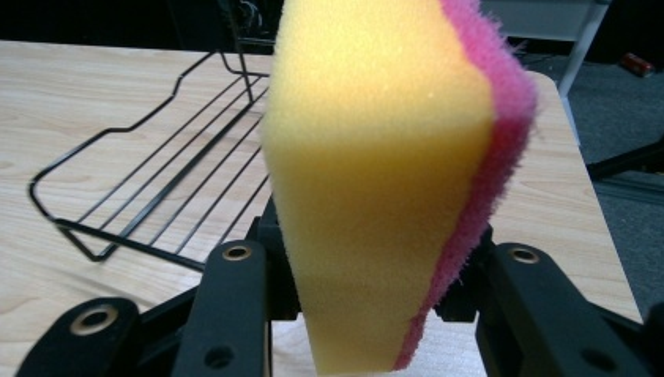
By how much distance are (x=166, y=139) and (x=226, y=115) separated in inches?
2.28

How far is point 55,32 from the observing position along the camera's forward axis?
1.24 m

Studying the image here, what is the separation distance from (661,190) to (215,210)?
1.34 m

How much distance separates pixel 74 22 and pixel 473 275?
167.1cm

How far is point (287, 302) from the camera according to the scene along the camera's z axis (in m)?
0.08

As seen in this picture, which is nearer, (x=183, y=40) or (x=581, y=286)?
(x=581, y=286)

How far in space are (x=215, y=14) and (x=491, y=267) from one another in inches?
58.05

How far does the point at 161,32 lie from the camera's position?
4.754 feet

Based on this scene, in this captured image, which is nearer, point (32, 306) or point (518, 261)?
point (518, 261)

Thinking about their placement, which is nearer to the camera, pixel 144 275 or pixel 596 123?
pixel 144 275

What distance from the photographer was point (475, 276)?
80 mm

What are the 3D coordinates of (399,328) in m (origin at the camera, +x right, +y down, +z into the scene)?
(0.013, 0.028, 0.068)

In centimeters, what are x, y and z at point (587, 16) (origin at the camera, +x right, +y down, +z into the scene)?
(90.7, -61.0, 120.4)

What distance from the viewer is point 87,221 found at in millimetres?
242

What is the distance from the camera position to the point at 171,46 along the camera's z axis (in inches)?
58.98

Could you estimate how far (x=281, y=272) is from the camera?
80mm

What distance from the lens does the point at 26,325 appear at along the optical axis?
18.9 cm
